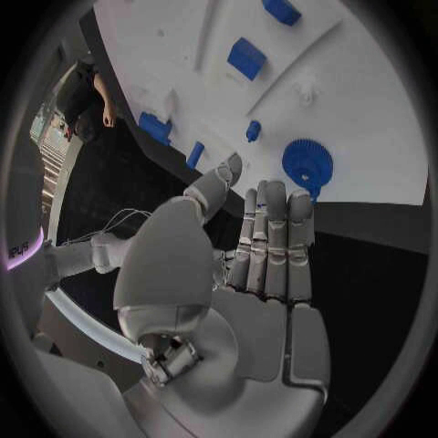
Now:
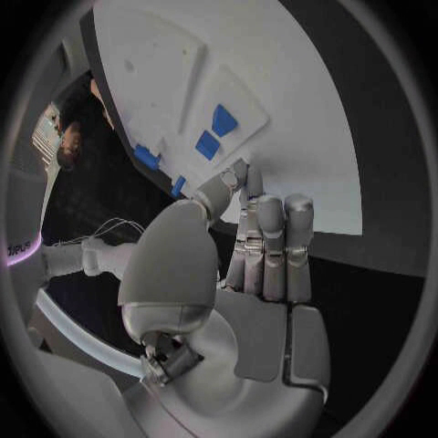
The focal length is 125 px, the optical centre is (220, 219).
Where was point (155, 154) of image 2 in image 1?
[164, 120]
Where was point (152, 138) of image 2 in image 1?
[160, 92]
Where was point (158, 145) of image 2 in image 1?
[166, 101]
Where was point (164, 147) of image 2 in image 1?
[175, 104]
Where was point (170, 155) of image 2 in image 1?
[183, 117]
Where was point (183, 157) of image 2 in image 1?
[201, 112]
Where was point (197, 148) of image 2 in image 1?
[231, 65]
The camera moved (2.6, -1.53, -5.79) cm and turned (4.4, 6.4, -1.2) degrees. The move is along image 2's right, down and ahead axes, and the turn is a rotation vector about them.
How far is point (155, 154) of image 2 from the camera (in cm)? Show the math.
Match in image 1: (164, 120)
Lens distortion: too large to triangulate
Depth by eye: about 22.6 cm
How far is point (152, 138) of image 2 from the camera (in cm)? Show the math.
Match in image 1: (160, 92)
Lens distortion: too large to triangulate
Depth by eye: about 18.1 cm
